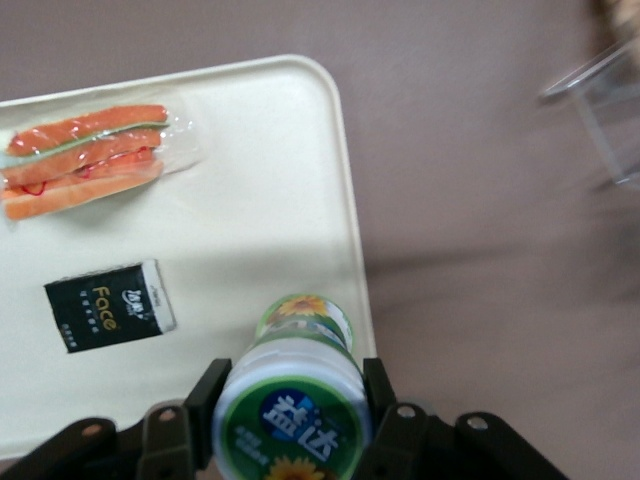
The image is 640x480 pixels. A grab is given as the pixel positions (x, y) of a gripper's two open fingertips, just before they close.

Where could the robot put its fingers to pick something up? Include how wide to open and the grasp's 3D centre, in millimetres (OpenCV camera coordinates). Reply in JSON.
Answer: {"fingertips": [[103, 253], [132, 346]], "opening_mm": 75, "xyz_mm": [-156, 46, 290]}

